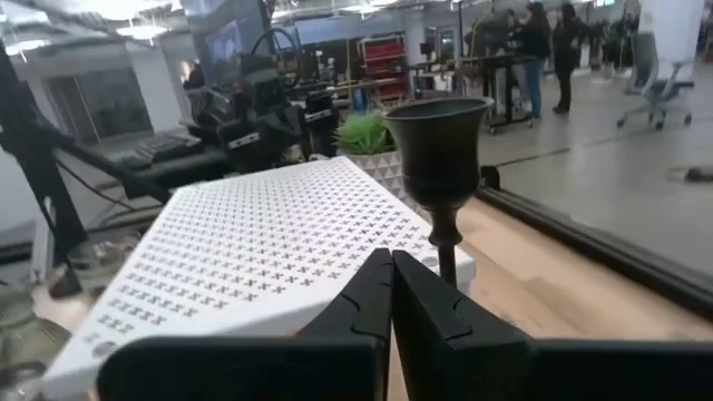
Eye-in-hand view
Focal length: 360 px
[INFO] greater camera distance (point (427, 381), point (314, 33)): point (314, 33)
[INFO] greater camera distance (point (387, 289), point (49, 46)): point (49, 46)
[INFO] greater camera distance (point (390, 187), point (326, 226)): point (390, 187)
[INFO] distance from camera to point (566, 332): 0.330 m
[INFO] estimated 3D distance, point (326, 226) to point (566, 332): 0.243 m
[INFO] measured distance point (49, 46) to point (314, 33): 3.172 m
